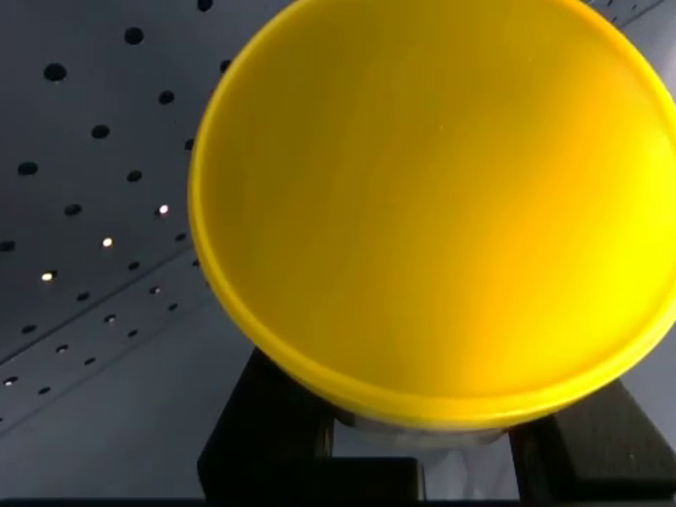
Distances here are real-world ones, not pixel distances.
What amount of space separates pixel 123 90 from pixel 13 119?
3.6 centimetres

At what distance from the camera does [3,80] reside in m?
0.155

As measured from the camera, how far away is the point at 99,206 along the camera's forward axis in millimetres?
212

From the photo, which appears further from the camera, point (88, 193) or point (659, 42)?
point (659, 42)

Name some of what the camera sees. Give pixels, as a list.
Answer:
- lid (449, 211)

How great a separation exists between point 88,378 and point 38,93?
16.7 centimetres

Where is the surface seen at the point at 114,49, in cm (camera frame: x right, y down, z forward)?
(-7.7, -7.1, 16.8)

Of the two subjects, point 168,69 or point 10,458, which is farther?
point 10,458

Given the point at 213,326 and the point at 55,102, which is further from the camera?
the point at 213,326

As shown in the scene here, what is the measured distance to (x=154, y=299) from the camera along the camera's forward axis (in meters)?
0.264

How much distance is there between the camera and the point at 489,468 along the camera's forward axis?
217mm

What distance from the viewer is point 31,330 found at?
0.768ft

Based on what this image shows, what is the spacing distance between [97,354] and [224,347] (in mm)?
68

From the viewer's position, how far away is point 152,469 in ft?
0.785

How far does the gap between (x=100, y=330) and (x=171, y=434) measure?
0.068m

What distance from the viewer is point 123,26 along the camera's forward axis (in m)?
0.164

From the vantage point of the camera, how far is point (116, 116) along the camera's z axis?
0.186 metres

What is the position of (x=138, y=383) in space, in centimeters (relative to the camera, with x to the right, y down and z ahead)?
(-11.1, 7.4, 26.5)
